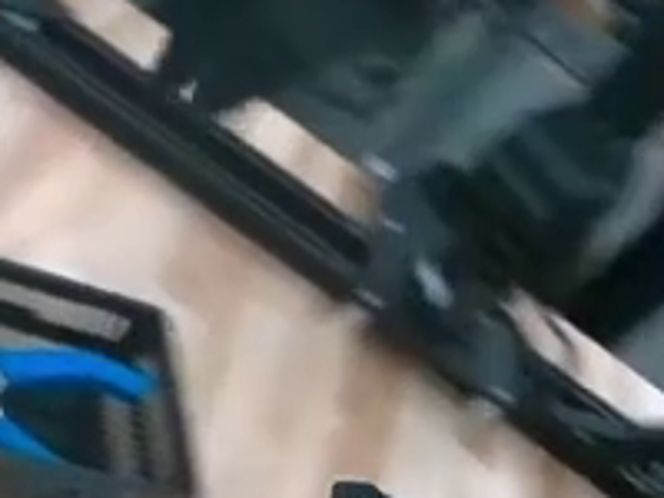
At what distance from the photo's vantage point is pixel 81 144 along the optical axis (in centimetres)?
67.7

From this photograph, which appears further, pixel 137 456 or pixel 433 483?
pixel 433 483

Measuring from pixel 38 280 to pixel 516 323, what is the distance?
0.409 meters

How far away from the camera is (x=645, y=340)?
10.727 feet

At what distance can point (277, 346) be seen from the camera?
0.653m

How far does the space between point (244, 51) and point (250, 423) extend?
11.18 inches

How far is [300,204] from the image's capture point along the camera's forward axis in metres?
0.764

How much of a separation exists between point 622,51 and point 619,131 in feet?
0.152

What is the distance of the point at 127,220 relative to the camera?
650mm

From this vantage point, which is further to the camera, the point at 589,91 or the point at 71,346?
the point at 589,91

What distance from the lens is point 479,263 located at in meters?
0.731

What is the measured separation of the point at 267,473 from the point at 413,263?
9.27 inches

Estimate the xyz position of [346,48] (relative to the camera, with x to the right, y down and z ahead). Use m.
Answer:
(0.003, -0.063, 0.352)

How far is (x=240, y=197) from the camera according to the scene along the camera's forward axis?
0.722 m

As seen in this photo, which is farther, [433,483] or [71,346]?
[433,483]

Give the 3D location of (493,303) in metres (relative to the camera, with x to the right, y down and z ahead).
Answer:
(0.101, 0.037, 0.734)

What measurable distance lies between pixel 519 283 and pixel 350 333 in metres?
0.109

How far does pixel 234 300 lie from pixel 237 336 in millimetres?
33

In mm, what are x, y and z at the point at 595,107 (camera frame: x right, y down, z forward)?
(147, -79, 668)

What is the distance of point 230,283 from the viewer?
2.197ft

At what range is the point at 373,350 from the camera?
717 mm
